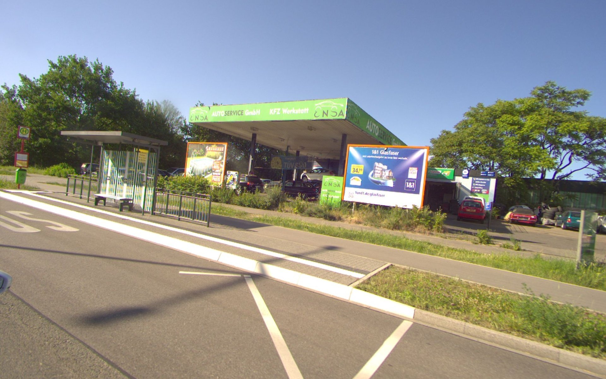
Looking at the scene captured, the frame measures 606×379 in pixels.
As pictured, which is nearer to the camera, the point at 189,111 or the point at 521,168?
the point at 189,111

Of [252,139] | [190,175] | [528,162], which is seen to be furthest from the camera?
[528,162]

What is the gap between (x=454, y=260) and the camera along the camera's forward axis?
8511mm

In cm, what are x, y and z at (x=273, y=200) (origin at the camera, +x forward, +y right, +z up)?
(1716, -171, -11)

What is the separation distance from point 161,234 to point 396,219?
31.1ft

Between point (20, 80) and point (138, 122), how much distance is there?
39.5ft

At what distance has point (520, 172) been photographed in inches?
1295

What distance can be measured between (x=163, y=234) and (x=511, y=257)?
9864 mm

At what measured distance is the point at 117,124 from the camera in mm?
38180

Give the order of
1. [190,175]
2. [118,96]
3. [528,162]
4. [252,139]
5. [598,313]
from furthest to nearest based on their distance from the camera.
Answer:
[118,96] → [528,162] → [252,139] → [190,175] → [598,313]

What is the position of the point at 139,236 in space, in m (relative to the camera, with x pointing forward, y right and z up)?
(8.06, -4.26, -0.96)

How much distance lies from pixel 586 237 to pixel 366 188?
27.6 ft

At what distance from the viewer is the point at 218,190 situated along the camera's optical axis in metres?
19.3

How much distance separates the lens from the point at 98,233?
26.7 feet

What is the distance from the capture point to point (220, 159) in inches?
770

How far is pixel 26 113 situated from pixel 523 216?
46.6 metres

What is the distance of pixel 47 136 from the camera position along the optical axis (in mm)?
34236

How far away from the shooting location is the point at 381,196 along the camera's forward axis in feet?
48.0

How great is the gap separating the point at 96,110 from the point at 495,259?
40226 mm

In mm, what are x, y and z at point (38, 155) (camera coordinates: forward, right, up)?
(34609, -29479, 4555)

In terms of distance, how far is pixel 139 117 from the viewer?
39.2 meters

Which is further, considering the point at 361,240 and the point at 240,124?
the point at 240,124

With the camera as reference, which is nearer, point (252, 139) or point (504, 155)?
point (252, 139)
